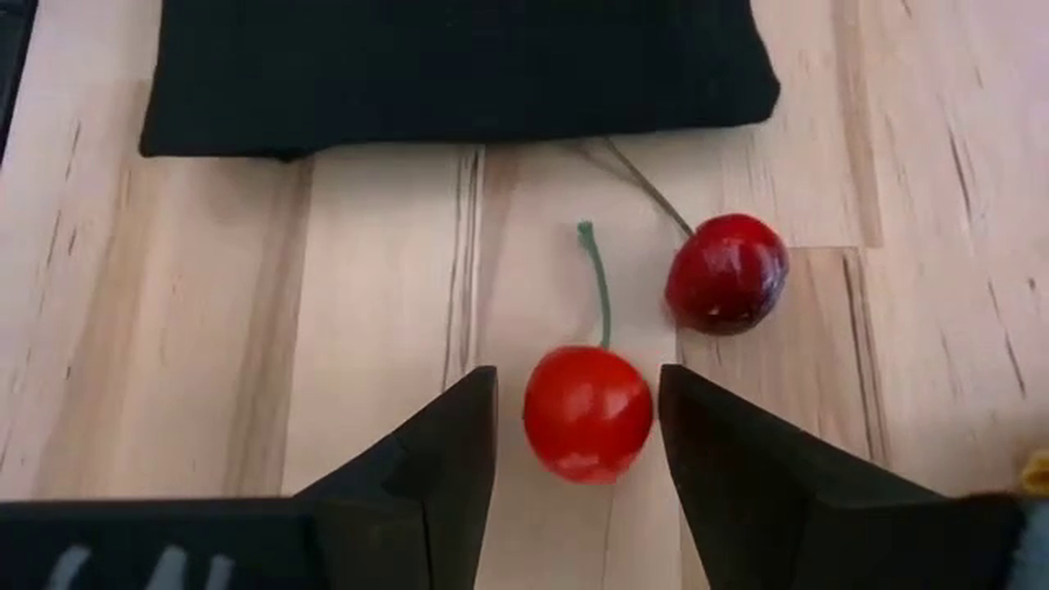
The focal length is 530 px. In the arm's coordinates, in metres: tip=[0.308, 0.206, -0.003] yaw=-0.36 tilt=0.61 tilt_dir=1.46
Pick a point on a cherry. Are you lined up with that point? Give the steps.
Cherry: pixel (585, 408)
Where the gripper would land if lowered vertically: (586, 387)
Gap right in the image ≈ 0.001 m
Gap up in the image ≈ -0.005 m
Image right, in the arm's axes = (cos(yaw), sin(yaw)) = (cos(-0.36), sin(-0.36)) = (0.936, -0.352)
Image up, in the arm's axes = (-sin(yaw), cos(yaw)) = (0.352, 0.936)
Move = gap right × image right + gap up × image up = 0.001 × (0.936, -0.352) + (-0.005) × (0.352, 0.936) = (-0.001, -0.005) m
New position = tip + move = (0.308, 0.206) + (-0.001, -0.005) = (0.307, 0.201) m
Length of the move = √((-0.001)² + (-0.005)²) = 0.005 m
Lined up (within 0.02 m)? 0.005 < 0.02, so yes
